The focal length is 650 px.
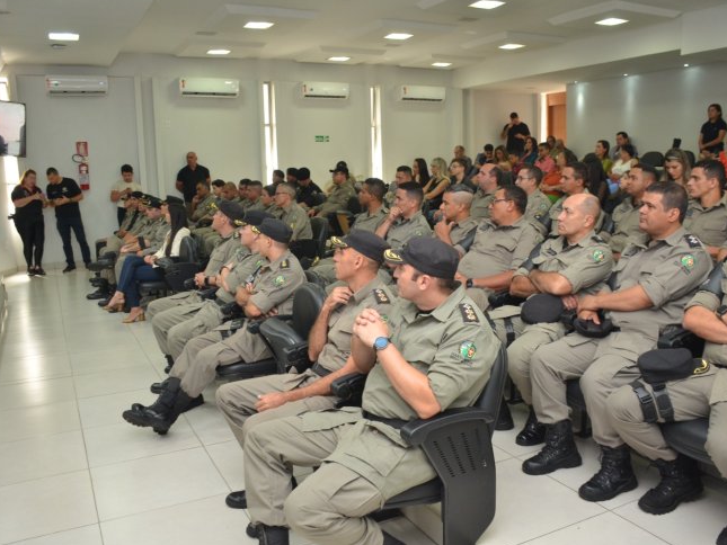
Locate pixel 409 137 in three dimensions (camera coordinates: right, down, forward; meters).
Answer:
(0.95, -2.78, 13.32)

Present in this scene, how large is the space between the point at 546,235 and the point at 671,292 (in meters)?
1.77

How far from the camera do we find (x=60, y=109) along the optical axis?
10584 millimetres

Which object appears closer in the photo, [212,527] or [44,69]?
[212,527]

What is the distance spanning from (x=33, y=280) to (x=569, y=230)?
8290 mm

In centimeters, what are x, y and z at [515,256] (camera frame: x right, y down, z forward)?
(98, -11, 415)

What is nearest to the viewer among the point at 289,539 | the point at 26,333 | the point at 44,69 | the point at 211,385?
the point at 289,539

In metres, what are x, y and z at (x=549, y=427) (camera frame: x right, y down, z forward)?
(0.85, 0.71, 2.96)

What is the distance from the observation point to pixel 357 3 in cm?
786

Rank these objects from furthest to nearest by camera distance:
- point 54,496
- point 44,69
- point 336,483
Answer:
point 44,69
point 54,496
point 336,483

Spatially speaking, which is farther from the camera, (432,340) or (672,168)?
(672,168)

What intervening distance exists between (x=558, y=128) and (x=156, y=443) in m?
13.5

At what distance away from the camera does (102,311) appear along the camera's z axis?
6.87 meters

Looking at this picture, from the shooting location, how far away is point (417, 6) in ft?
26.0

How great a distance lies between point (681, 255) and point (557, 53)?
8.78 meters

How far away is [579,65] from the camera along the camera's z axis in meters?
10.4

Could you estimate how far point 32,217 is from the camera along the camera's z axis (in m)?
9.72

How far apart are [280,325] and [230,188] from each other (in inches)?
283

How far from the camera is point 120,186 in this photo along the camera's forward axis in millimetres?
10970

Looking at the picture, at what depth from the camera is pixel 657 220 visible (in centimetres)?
296

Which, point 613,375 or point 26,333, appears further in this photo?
point 26,333

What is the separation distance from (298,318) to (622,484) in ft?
5.31

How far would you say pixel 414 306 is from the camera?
92.3 inches
